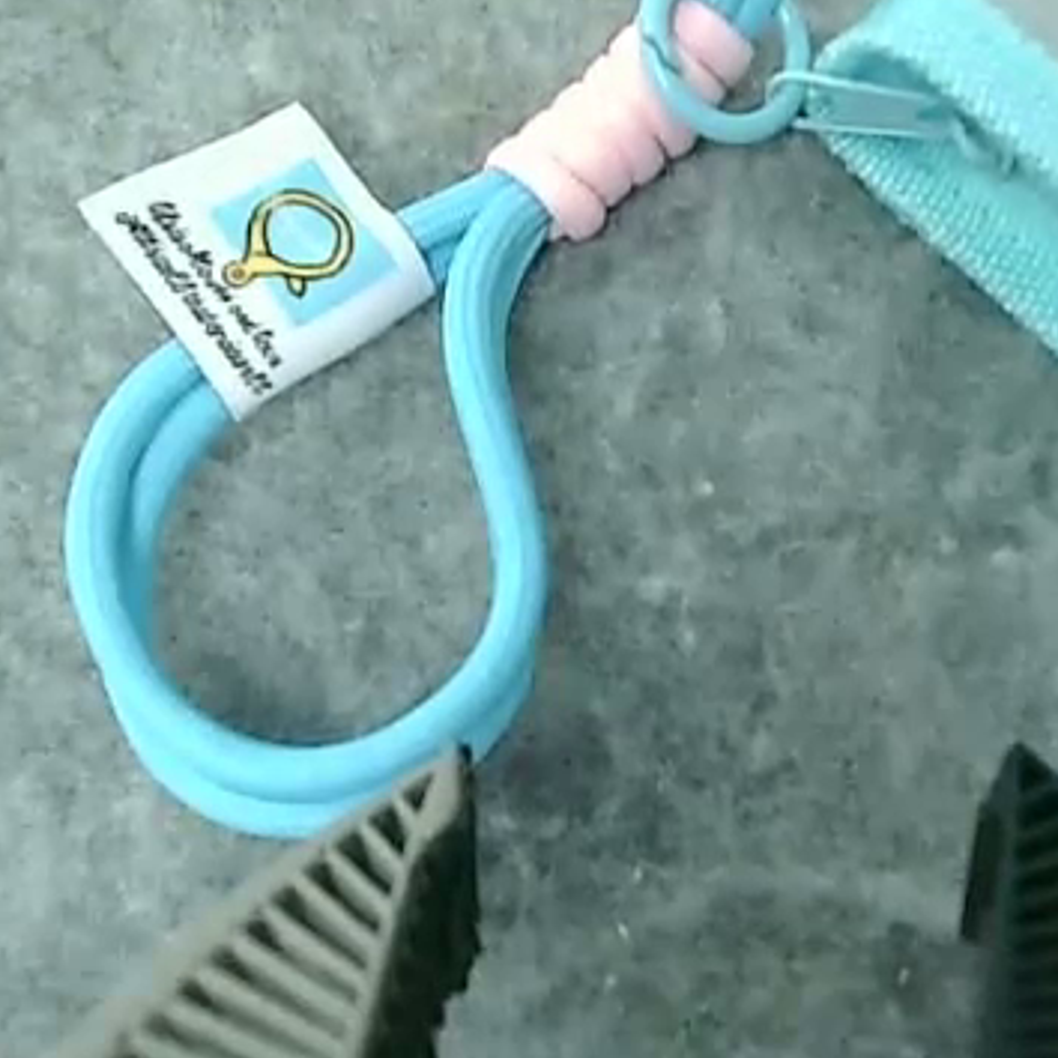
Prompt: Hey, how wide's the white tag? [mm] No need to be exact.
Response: I'd estimate 29 millimeters.

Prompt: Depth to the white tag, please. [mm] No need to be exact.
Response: It's 166 millimeters away.

